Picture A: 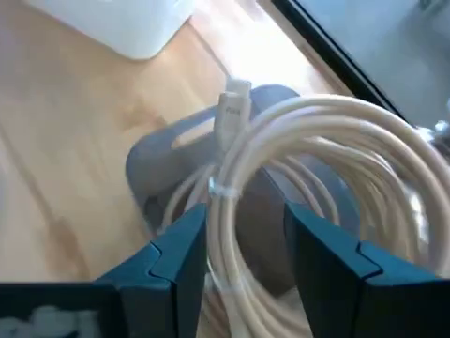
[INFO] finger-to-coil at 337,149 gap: 9.4 centimetres.
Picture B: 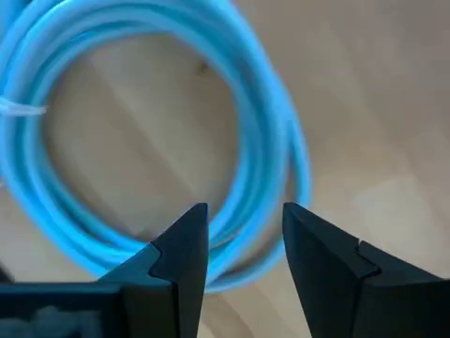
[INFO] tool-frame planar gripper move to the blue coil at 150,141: Left 4.5 centimetres, up 1.7 centimetres.
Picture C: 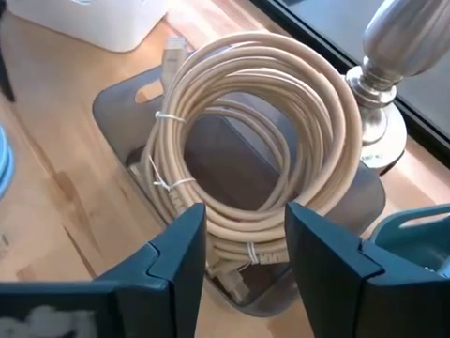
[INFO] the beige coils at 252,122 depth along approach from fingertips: 19.0 centimetres.
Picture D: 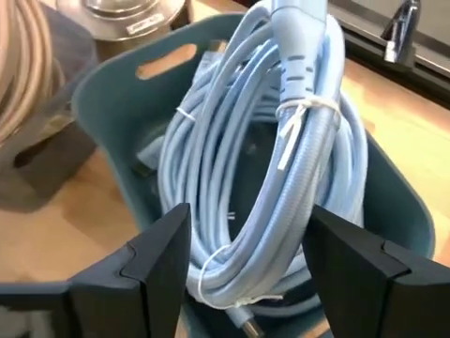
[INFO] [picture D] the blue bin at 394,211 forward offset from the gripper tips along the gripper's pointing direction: 7.0 centimetres.
